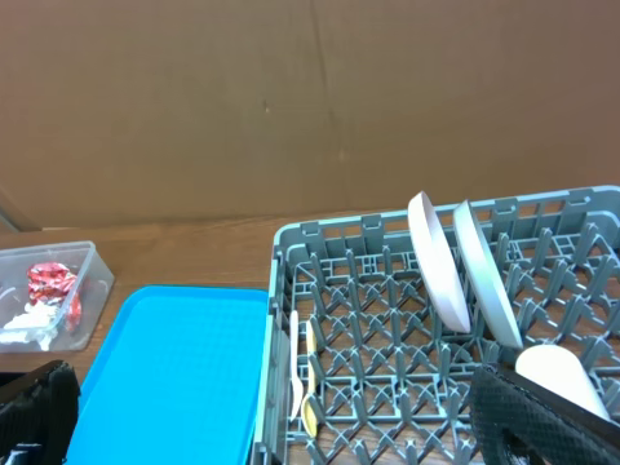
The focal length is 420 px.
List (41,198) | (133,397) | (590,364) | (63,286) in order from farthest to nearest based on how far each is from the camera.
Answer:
(41,198), (63,286), (133,397), (590,364)

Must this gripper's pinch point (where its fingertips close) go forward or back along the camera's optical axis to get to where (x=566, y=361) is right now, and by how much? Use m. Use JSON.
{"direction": "forward", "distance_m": 0.341}

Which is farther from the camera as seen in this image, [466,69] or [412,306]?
[412,306]

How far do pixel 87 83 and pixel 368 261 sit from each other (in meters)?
0.55

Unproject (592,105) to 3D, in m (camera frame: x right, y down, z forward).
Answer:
(0.383, -0.174, 0.602)

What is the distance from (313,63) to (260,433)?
0.49m

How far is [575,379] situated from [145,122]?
2.293 ft

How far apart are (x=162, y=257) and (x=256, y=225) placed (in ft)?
0.67

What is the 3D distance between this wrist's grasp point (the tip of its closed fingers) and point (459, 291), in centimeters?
43.7

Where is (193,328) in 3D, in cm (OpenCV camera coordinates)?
(-19.7, 16.2, 69.1)

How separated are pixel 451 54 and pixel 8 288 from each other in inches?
37.55

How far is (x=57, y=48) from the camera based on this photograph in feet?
2.04

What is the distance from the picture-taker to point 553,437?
0.237 feet

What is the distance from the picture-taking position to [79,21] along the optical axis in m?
0.59

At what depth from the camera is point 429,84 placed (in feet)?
1.98

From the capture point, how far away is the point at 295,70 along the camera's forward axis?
1.989 feet

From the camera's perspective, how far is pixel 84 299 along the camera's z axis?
27.73 inches

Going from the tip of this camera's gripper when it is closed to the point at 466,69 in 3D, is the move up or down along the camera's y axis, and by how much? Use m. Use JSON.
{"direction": "up", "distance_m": 0.254}

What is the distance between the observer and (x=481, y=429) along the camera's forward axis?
9.5 centimetres

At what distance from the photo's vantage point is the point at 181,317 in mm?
712

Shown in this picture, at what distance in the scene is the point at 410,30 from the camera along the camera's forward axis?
1.800 feet

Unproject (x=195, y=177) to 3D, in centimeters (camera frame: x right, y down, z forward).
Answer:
(-22.2, -10.6, 79.6)

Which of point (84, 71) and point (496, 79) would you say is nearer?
point (496, 79)

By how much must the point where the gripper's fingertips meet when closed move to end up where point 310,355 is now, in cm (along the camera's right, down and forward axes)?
(0.9, 12.9, 46.5)

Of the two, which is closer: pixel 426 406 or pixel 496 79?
pixel 426 406

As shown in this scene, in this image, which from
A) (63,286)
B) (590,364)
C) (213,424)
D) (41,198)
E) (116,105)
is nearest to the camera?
(590,364)

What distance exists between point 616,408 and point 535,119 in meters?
0.38
